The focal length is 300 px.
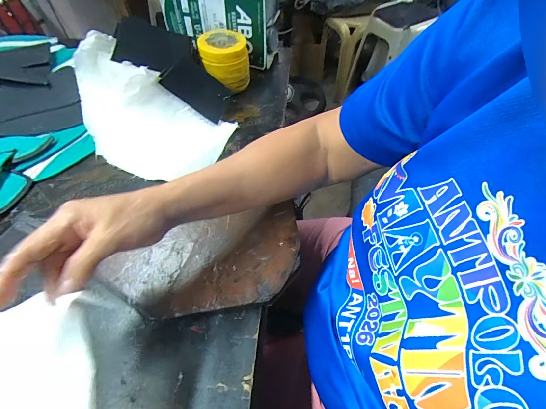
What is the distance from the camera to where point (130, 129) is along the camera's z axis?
1.732ft

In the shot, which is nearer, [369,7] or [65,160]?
[65,160]

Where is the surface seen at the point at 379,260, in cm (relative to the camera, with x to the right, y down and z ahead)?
(9.3, 4.9, 26.0)

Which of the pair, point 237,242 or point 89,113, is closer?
point 237,242

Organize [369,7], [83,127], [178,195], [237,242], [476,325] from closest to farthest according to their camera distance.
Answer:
[476,325] < [178,195] < [237,242] < [83,127] < [369,7]

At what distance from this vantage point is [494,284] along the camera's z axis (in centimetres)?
17.9

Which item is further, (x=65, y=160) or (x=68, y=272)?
(x=65, y=160)

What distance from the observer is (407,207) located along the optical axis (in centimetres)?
23.4

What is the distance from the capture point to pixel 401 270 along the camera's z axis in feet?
0.78

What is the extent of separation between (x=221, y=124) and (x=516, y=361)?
1.675ft

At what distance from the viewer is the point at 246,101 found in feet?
1.93

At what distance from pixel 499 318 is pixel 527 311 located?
0.02 meters

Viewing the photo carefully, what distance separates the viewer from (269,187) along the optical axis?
0.34 m

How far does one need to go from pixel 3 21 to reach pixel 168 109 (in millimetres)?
2032

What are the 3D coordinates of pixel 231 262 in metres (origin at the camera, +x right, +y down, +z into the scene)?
(-0.052, 0.072, 0.368)

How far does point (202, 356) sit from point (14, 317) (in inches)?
7.15

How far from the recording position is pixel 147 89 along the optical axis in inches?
19.76

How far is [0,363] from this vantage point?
271 millimetres

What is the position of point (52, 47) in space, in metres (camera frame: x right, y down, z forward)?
(-0.512, -0.366, 0.694)

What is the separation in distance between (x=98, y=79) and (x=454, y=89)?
20.08 inches

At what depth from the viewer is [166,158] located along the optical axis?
1.858 feet

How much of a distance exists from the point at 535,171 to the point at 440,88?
8.9 cm

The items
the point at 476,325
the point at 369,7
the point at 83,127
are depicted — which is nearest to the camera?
the point at 476,325
